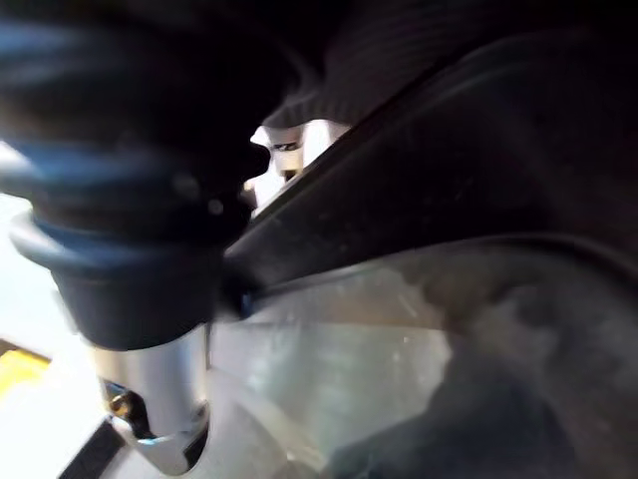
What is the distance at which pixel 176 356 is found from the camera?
3.81 inches

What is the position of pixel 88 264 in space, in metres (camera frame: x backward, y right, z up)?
(-0.070, -0.047, -0.002)

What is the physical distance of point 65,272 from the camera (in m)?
0.071

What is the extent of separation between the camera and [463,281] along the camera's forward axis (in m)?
0.119

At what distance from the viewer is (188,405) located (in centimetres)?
11.0

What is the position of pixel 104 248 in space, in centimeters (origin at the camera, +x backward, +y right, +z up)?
(-7.0, -4.4, 0.1)

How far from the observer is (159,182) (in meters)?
0.065

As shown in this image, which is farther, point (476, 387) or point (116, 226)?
point (476, 387)

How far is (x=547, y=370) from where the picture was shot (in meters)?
0.104

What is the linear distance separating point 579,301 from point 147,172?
126 millimetres

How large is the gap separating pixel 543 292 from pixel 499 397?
1.73 inches

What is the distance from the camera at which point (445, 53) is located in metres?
0.091

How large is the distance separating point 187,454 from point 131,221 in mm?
116

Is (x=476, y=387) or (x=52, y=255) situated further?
(x=476, y=387)

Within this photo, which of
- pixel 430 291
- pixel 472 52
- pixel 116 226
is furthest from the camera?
pixel 430 291

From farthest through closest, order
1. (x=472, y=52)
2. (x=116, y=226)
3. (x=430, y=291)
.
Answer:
1. (x=430, y=291)
2. (x=472, y=52)
3. (x=116, y=226)

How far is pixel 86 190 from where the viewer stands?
0.061 m

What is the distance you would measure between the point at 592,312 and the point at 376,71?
0.098 m

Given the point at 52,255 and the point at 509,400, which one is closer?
the point at 52,255

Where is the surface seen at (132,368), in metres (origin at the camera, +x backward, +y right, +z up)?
(-0.093, -0.051, -0.034)

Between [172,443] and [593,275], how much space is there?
15.1 cm

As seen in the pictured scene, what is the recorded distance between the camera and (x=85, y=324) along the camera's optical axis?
3.20 inches

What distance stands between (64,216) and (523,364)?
0.141 meters
